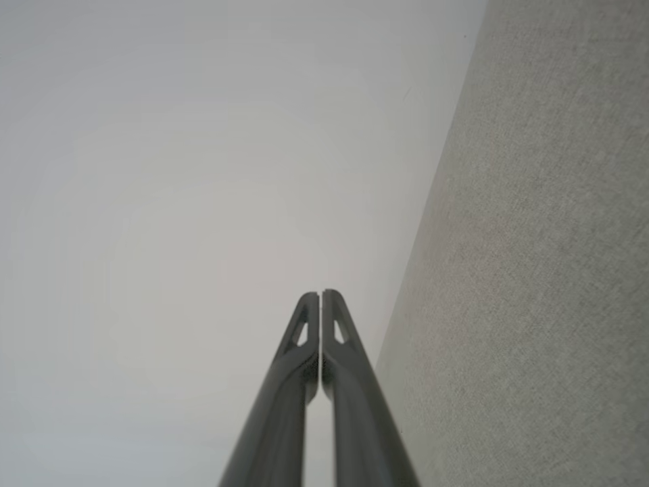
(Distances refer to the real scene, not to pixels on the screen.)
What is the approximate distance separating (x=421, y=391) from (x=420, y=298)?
0.321ft

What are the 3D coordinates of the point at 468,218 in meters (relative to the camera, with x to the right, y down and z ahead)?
(0.122, -0.022, 0.286)

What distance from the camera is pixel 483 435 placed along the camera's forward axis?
23.8 cm

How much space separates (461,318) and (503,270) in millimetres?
68

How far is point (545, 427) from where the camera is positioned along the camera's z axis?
185 mm

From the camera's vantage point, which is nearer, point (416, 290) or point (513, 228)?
point (513, 228)

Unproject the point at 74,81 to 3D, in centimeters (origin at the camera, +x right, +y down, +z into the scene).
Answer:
(-34.8, -22.6, 43.8)

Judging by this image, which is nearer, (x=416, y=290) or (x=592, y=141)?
(x=592, y=141)

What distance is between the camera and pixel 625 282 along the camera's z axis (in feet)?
0.484

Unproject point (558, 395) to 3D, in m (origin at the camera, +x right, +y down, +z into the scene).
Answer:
(0.125, 0.081, 0.178)

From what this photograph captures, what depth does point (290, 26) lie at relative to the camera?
0.446 meters

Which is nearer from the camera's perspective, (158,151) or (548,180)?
(548,180)

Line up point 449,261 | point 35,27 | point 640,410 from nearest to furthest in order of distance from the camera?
point 640,410, point 449,261, point 35,27

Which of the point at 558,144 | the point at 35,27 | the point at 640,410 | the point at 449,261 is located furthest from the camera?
the point at 35,27

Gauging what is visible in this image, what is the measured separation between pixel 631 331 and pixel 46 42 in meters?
0.649

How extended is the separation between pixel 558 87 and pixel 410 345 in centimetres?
30.0

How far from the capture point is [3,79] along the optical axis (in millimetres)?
423

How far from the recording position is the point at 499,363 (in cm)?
22.7

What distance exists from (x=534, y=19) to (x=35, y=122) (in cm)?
60.6

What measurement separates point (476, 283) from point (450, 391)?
100 millimetres

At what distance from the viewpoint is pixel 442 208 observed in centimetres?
34.9

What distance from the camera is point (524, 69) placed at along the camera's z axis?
0.227 m

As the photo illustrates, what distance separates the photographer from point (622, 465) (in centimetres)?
14.3
